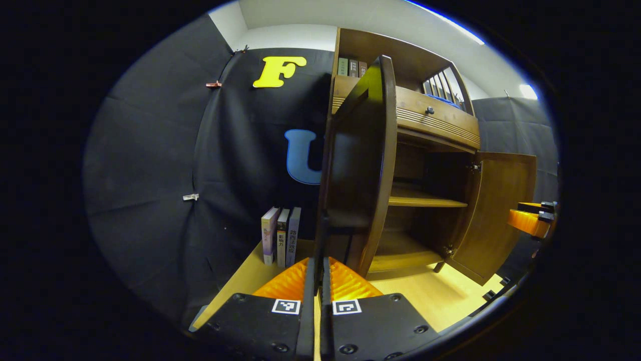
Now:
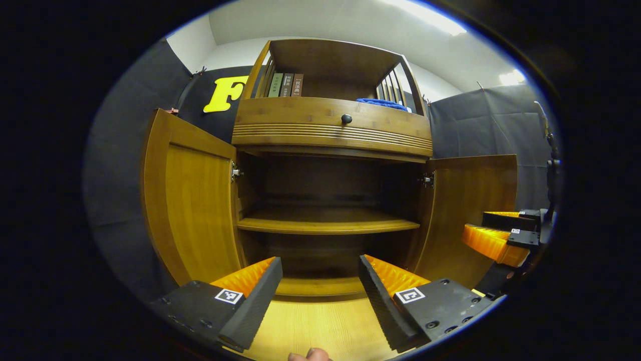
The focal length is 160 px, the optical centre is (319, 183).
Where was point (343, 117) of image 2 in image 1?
[428, 108]
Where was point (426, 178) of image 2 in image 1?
[475, 166]
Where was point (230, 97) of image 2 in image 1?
[283, 75]
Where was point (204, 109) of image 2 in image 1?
[254, 84]
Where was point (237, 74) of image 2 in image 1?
[287, 54]
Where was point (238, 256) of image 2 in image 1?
hidden
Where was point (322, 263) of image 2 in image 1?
hidden
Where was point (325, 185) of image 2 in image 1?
hidden
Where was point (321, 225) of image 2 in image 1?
[400, 199]
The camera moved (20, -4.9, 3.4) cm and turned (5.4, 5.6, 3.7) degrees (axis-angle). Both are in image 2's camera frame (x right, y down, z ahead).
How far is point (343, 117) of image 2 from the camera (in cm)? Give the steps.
Same point in image 1: (428, 108)
Lens distortion: too large to triangulate
Depth by eye ~ 34.4 cm
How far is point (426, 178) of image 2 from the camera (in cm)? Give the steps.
Same point in image 1: (475, 166)
Lens distortion: too large to triangulate
Depth by eye ~ 37.0 cm
